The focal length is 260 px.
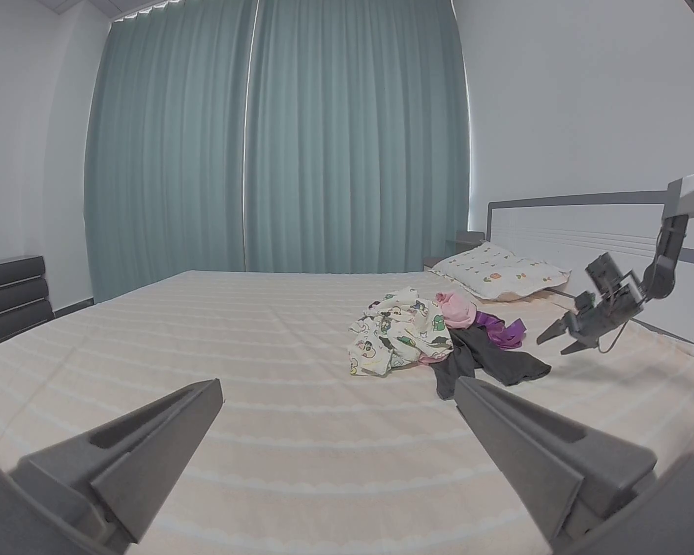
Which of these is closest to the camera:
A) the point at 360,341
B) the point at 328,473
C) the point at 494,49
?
the point at 328,473

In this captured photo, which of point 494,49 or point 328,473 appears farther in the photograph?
point 494,49

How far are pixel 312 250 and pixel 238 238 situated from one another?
559 millimetres

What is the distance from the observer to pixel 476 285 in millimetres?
1053

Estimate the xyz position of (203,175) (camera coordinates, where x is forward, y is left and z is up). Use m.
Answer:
(1.653, 1.071, 0.753)

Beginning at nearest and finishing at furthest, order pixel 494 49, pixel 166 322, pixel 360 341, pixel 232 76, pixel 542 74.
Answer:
pixel 360 341
pixel 166 322
pixel 542 74
pixel 494 49
pixel 232 76

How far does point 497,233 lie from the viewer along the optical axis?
141.3cm

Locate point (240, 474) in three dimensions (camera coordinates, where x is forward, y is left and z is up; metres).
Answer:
(0.264, 0.132, -0.254)

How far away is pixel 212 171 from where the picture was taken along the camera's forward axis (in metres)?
1.651

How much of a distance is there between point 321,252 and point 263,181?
0.671m

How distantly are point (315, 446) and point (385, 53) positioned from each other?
91.07 inches

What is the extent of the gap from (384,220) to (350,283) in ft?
2.421

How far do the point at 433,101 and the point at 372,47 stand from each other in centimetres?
64.1

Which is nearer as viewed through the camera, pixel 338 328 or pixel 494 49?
pixel 338 328

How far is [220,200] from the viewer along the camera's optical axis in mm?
1705

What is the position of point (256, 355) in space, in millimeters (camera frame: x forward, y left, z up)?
(568, 212, -185)

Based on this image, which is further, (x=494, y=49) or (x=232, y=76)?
(x=232, y=76)

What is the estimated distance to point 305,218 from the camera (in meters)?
1.775

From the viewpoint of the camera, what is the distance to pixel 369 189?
1.756 m

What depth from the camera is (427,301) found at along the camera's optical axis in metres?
0.600

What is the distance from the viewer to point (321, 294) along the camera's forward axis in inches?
42.77

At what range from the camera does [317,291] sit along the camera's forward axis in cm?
113.6

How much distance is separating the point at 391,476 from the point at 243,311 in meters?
0.708
